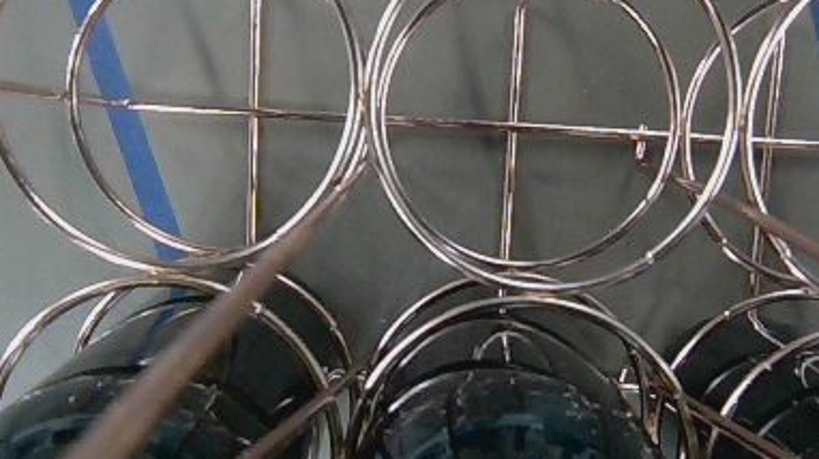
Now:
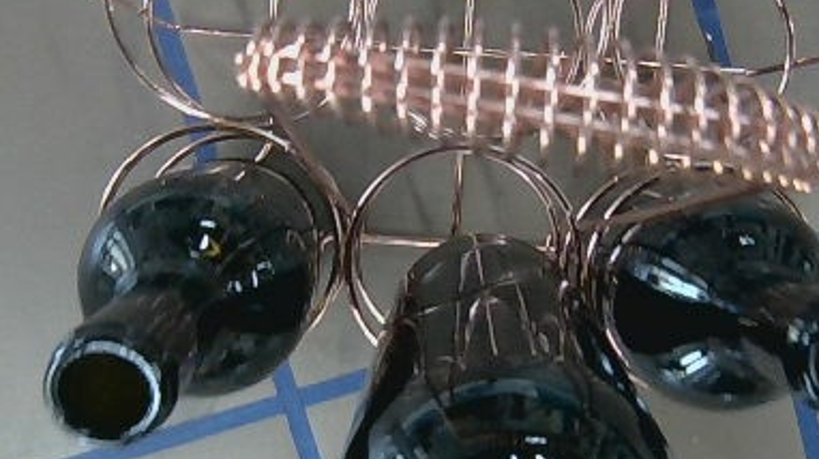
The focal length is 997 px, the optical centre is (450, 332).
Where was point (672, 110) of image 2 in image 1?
moved
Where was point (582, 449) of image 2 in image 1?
moved
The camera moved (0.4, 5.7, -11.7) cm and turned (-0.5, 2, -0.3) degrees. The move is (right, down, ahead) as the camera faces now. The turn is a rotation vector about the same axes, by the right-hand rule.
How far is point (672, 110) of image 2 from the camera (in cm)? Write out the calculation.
In image 1: it moved, so can't triangulate
Depth ≈ 14.6 cm
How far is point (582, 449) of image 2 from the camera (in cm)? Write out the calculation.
In image 1: it moved, so can't triangulate
Depth ≈ 17.4 cm
